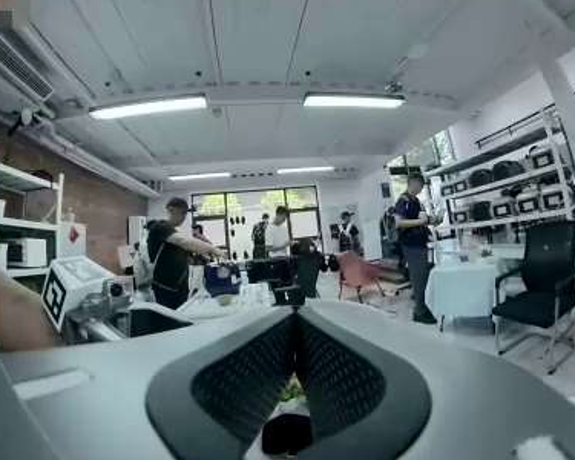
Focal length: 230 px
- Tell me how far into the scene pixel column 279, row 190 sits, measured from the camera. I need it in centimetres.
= 474.4
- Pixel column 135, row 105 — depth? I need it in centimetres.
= 176.6
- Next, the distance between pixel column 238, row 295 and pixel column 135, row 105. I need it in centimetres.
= 195.4
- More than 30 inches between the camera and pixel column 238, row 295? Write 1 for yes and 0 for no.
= 1
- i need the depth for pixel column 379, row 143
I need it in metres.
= 4.313
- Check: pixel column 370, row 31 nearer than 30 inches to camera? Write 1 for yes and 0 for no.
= 0
